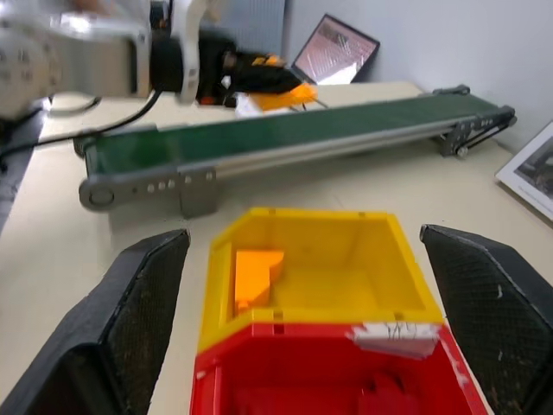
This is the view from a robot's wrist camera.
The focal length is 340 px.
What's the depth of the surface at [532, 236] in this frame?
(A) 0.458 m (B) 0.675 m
(A) 0.458 m
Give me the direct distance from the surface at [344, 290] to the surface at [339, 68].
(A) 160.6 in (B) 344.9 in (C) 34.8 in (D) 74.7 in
(C) 34.8 in
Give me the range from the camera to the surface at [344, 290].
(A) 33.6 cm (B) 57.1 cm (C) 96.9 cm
(A) 33.6 cm
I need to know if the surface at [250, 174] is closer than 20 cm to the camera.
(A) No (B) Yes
(A) No
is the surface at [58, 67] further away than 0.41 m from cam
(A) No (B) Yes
(A) No
